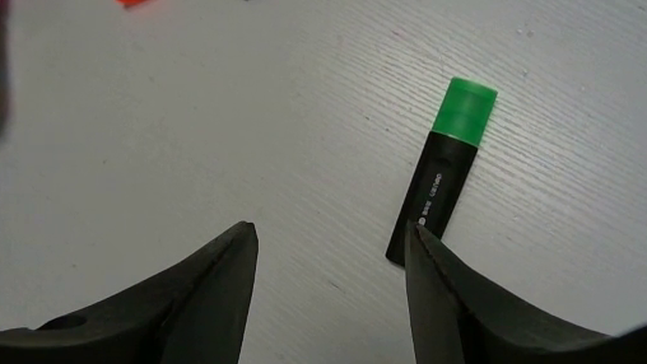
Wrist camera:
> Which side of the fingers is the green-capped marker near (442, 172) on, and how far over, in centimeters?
Right by 5.4 cm.
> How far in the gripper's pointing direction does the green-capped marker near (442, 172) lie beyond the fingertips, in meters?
~0.087 m.
